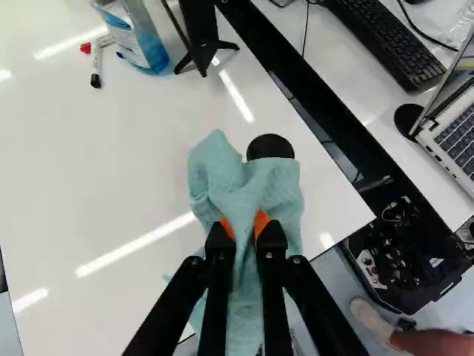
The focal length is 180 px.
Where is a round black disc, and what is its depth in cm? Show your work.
Location: (269, 147)
Edges: (248, 147), (291, 146)
Size in pixels = √((291 − 248)² + (147 − 146)²) = 43 px
Actual size ≈ 8.1 cm
Distance from the camera = focal length × actual size ÷ size in pixels = 180 × 8.1 ÷ 43 = 33.9 cm
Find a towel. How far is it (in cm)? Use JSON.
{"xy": [221, 182], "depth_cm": 15.2}
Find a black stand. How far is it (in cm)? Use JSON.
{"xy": [201, 37], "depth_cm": 28.4}
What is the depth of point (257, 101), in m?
0.364
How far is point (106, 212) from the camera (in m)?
0.304
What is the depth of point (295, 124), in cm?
34.9
